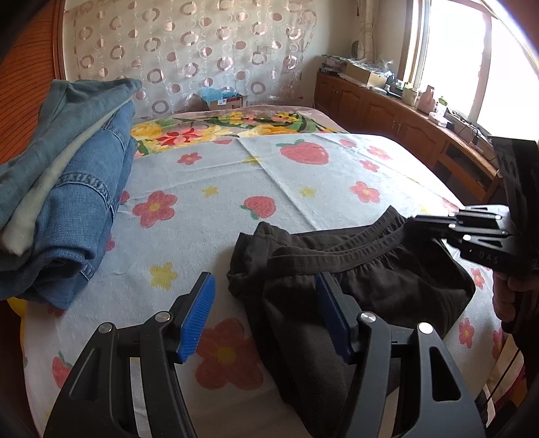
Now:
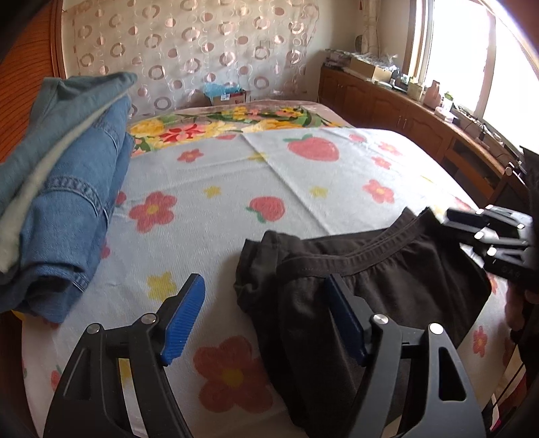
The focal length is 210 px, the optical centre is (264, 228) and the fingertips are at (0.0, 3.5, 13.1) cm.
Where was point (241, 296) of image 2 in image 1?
[232, 282]
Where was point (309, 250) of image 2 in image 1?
[297, 243]
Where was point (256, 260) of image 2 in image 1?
[248, 250]
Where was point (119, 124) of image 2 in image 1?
[125, 127]
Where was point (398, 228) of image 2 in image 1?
[381, 225]
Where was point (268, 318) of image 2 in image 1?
[258, 301]
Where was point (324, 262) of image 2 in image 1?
[313, 260]
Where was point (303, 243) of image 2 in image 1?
[291, 237]
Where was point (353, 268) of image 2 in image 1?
[341, 265]
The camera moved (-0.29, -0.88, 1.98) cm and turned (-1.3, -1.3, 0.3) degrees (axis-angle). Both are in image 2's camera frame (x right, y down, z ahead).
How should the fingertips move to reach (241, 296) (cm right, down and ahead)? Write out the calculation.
Match in image 1: (232, 282)
Lens distortion: too large to triangulate
Depth ≈ 13.7 cm
Right of the camera ≈ -1.6 cm
Down from the camera ≈ 4.6 cm
Offset = (right, down, depth) - fingertips = (-1.6, 4.6, 13.7) - (0.0, 3.5, 13.1) = (-1.6, 1.1, 0.6) cm
Would the fingertips close on that exact spot? maybe
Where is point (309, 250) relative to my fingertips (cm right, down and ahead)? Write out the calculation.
Match in image 1: (297, 243)
Lens distortion: small
Without the rotation = (297, 243) rotated by (1.3, 1.3, -0.3) degrees = (302, 238)
Shift in y = 238 - 250 = -12 px
Pixels from centre = 238 - 228 = 10 px
Depth = (focal length × move down - pixels from centre × move ahead) / shift = (210 × (-0.88) - 10 × 1.98) / (-12) = (-184.8 - 19.8) / (-12) = -204.6 / (-12) = 17.1 cm
Right of the camera = (x - centre x) × depth / focal length = (309 - 264) × 17.1 / 210 = 3.7 cm
Down from the camera = (y - centre y) × depth / focal length = (250 - 228) × 17.1 / 210 = 1.8 cm
Offset = (right, down, depth) - fingertips = (3.7, 1.8, 17.1) - (0.0, 3.5, 13.1) = (3.7, -1.7, 4.0) cm
Would the fingertips close on that exact spot? no
